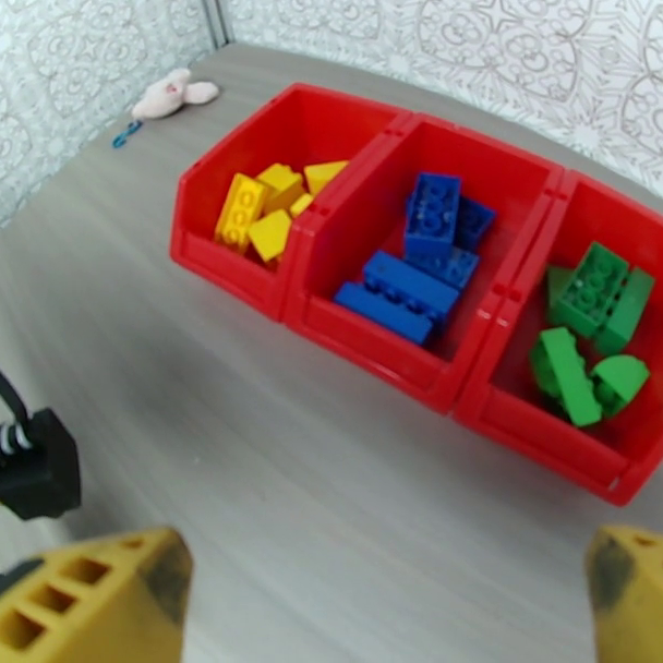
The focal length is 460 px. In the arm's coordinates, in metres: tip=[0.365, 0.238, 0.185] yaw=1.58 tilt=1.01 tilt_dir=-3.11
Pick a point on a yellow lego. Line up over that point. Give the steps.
Yellow lego: at (267, 233)
Where the gripper would land: (412, 571)
Offset right in the image ≈ -0.100 m
Offset up in the image ≈ 0.222 m
Image right, in the arm's axes = (cos(yaw), sin(yaw)) = (cos(1.58), sin(1.58)) = (-0.009, 1.000)
Image up, in the arm's axes = (-sin(yaw), cos(yaw)) = (-1.000, -0.009)
Move = offset right × image right + offset up × image up = -0.100 × (-0.009, 1.000) + 0.222 × (-1.000, -0.009) = (-0.221, -0.102) m
New position = tip + move = (0.365, 0.238) + (-0.221, -0.102) = (0.144, 0.136) m
Length of the move = √((-0.221)² + (-0.102)²) = 0.243 m
Lined up before moving (within 0.02 m)? 0.243 ≥ 0.02, so no
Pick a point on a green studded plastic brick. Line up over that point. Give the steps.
Green studded plastic brick: at (619, 376)
Where the gripper would land: (412, 571)
Offset right in the image ≈ 0.130 m
Offset up in the image ≈ 0.104 m
Image right, in the arm's axes = (cos(yaw), sin(yaw)) = (cos(1.58), sin(1.58)) = (-0.009, 1.000)
Image up, in the arm's axes = (-sin(yaw), cos(yaw)) = (-1.000, -0.009)
Move = offset right × image right + offset up × image up = 0.130 × (-0.009, 1.000) + 0.104 × (-1.000, -0.009) = (-0.105, 0.129) m
New position = tip + move = (0.365, 0.238) + (-0.105, 0.129) = (0.260, 0.367) m
Length of the move = √((-0.105)² + 0.129²) = 0.166 m
Lined up before moving (within 0.02 m)? 0.166 ≥ 0.02, so no
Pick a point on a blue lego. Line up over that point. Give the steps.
Blue lego: at (434, 201)
Where the gripper would land: (412, 571)
Offset right in the image ≈ 0.021 m
Offset up in the image ≈ 0.234 m
Image right, in the arm's axes = (cos(yaw), sin(yaw)) = (cos(1.58), sin(1.58)) = (-0.009, 1.000)
Image up, in the arm's axes = (-sin(yaw), cos(yaw)) = (-1.000, -0.009)
Move = offset right × image right + offset up × image up = 0.021 × (-0.009, 1.000) + 0.234 × (-1.000, -0.009) = (-0.234, 0.019) m
New position = tip + move = (0.365, 0.238) + (-0.234, 0.019) = (0.131, 0.257) m
Length of the move = √((-0.234)² + 0.019²) = 0.235 m
Lined up before moving (within 0.02 m)? 0.235 ≥ 0.02, so no
